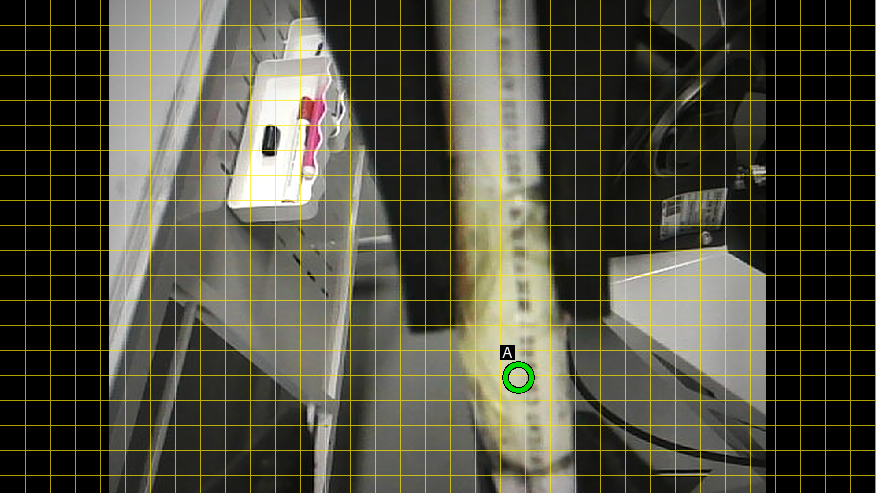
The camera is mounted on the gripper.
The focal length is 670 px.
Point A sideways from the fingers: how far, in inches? About 0.4 in right.
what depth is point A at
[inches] About 3.5 in from the camera.
